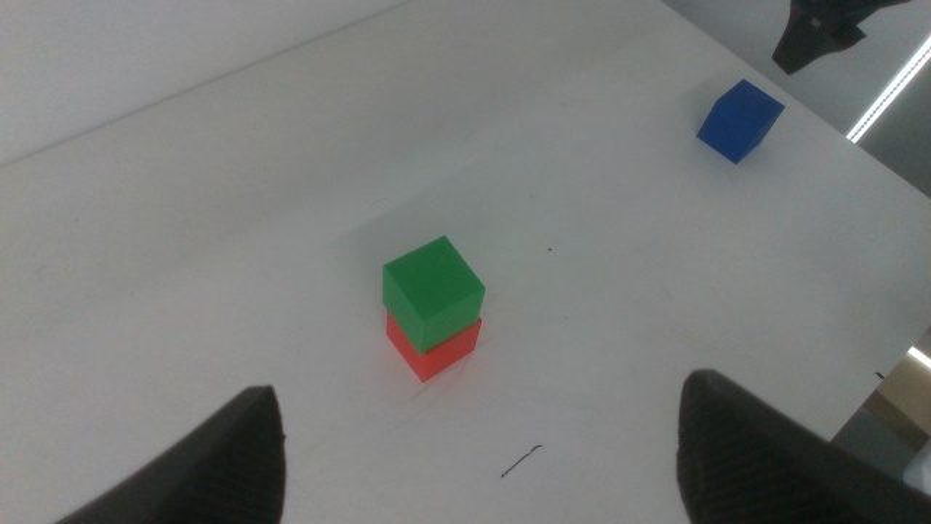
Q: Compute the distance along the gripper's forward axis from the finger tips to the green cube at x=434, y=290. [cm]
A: About 30.1 centimetres along the axis.
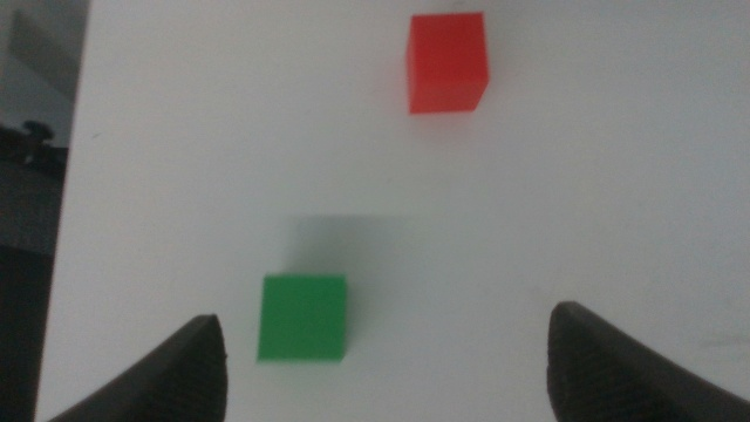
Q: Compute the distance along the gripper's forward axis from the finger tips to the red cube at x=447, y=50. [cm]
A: About 26.5 centimetres along the axis.
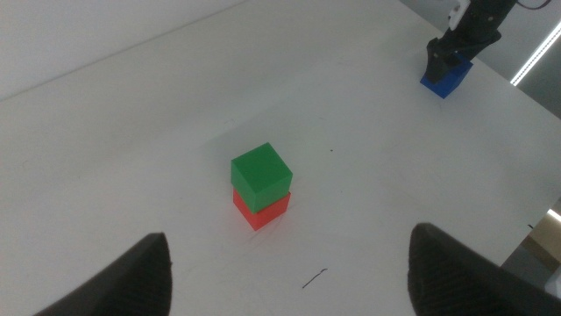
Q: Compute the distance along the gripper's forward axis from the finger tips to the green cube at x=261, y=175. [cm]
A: About 30.1 centimetres along the axis.
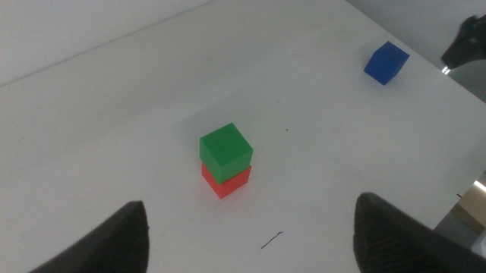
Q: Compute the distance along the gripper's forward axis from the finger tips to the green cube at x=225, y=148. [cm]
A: About 30.4 centimetres along the axis.
